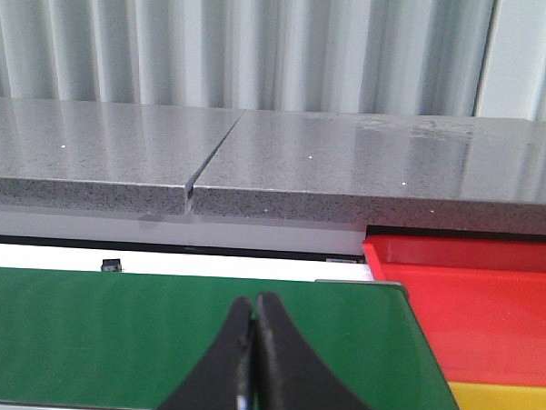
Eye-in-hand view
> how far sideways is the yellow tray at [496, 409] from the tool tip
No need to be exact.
175 mm right
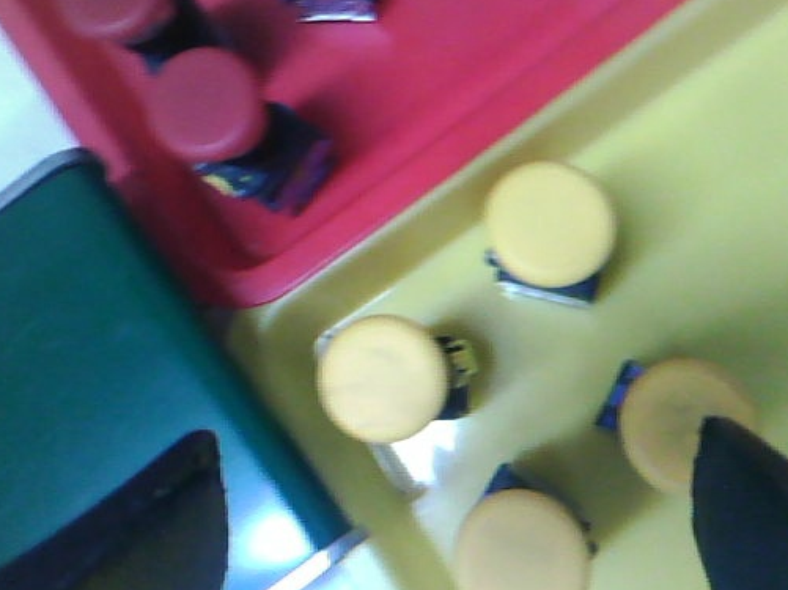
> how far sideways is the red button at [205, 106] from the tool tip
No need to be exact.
82 mm left
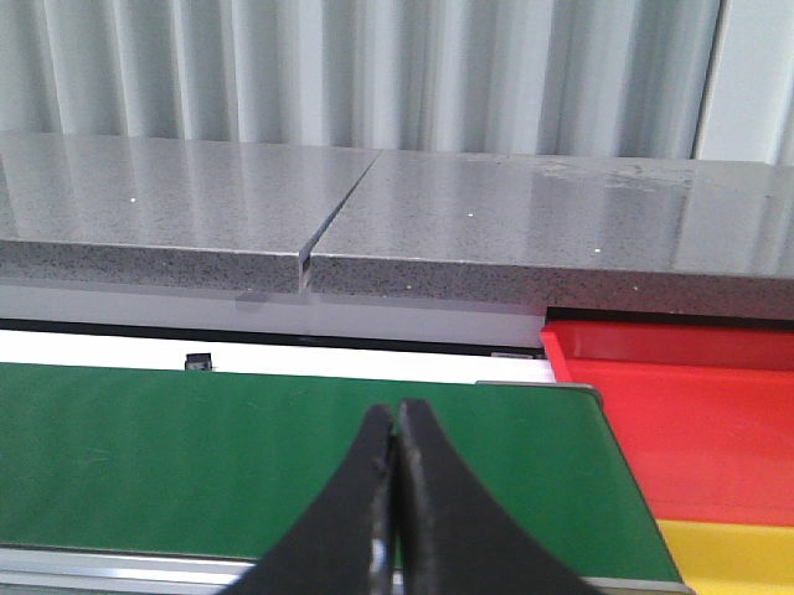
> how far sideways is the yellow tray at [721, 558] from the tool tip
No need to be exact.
173 mm right
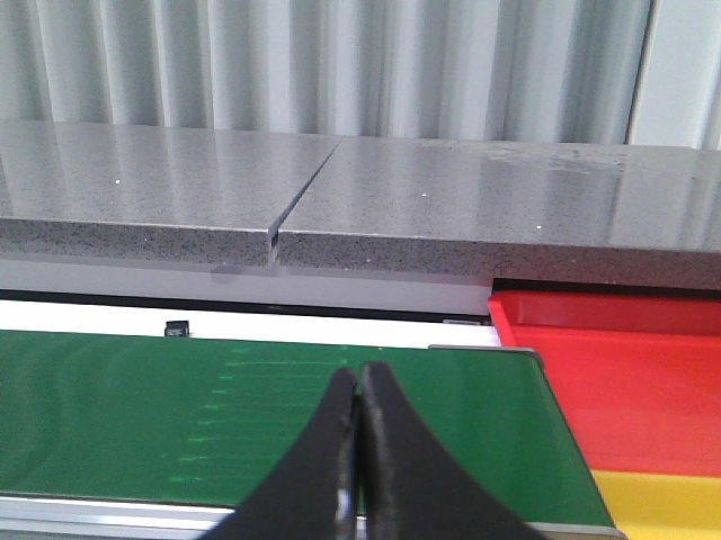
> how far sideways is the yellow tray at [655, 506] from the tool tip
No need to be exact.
173 mm right
